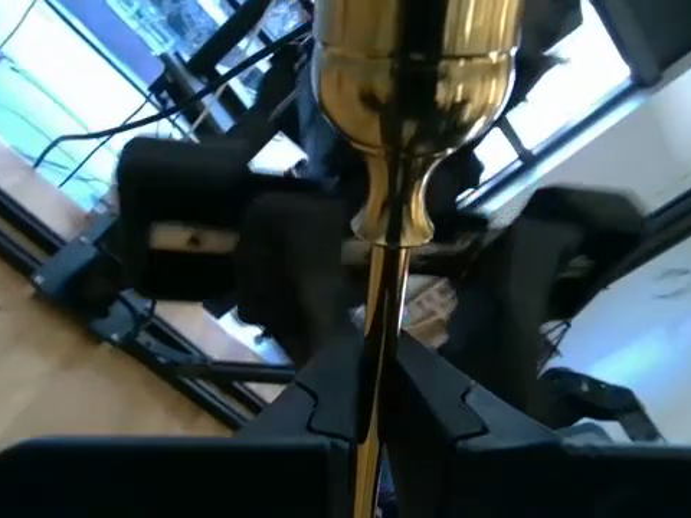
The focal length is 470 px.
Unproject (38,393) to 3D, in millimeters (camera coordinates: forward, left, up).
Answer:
(455, 313, -137)

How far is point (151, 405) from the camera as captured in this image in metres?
0.56

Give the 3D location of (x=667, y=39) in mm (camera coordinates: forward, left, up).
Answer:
(2906, -1945, 1331)

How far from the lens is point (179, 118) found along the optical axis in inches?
37.12

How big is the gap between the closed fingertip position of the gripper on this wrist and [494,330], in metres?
0.06

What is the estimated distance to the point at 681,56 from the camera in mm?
2896

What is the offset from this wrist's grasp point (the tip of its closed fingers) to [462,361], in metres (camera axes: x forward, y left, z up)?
(0.056, -0.037, -0.016)

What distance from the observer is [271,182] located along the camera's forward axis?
0.15 metres

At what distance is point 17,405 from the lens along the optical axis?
0.43m

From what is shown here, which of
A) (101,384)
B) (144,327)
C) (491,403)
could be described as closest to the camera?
(491,403)

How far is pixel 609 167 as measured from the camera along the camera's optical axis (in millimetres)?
2982

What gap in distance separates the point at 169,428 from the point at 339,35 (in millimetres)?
587

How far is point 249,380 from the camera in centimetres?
60.7

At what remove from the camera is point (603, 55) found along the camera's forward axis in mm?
3103

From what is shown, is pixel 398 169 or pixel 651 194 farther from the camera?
pixel 651 194

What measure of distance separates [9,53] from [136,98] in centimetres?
81.8

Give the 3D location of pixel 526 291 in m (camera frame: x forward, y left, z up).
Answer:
(0.154, -0.058, -0.011)

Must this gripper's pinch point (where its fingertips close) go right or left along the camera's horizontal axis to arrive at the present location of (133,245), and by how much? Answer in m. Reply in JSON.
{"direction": "left", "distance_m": 0.073}

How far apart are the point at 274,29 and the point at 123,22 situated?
2432 millimetres

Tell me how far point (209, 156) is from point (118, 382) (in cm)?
49.5

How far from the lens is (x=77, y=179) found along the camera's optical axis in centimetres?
196.4

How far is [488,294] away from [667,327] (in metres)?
3.47

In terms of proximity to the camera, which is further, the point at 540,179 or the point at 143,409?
the point at 540,179

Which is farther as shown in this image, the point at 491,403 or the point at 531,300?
the point at 531,300

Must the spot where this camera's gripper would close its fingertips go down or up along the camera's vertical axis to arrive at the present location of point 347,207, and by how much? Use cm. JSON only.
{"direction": "up", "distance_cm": 3.7}

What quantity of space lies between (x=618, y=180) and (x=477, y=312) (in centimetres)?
328.4

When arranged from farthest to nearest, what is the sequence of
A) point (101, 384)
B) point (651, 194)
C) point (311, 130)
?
point (651, 194)
point (101, 384)
point (311, 130)
